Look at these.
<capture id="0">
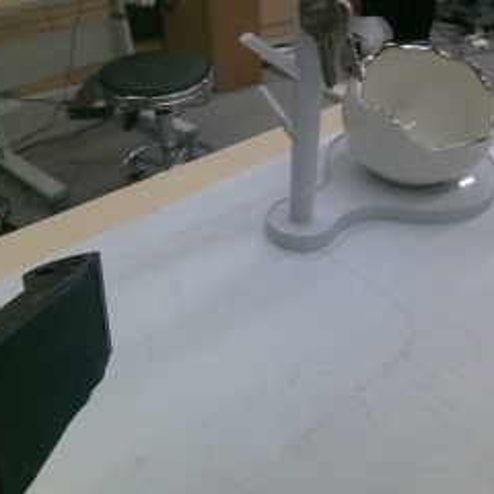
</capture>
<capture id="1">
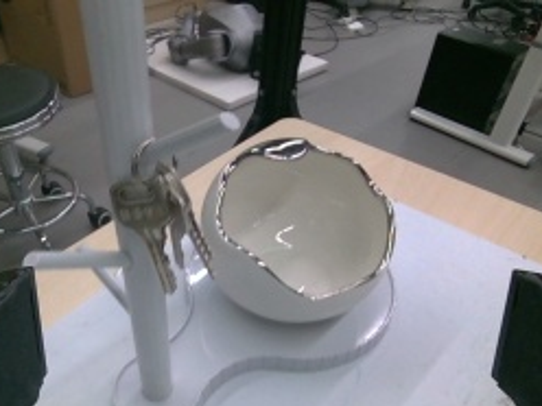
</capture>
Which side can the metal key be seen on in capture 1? left
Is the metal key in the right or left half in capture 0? right
